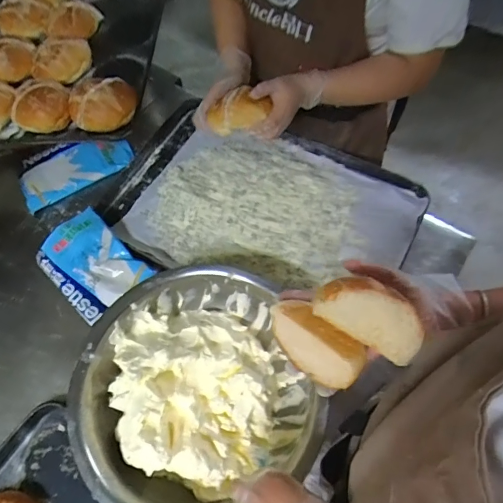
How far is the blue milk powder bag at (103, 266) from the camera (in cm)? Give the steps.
Endpoints: (60, 223), (121, 295)
Real span ≈ 17.9 cm
Span in pixels = √((121 - 60)² + (295 - 223)²) = 94 px
Focal length ≈ 400 px
Depth = focal length × real span / span in pixels = 400 × 17.9 / 94 = 76.2 cm
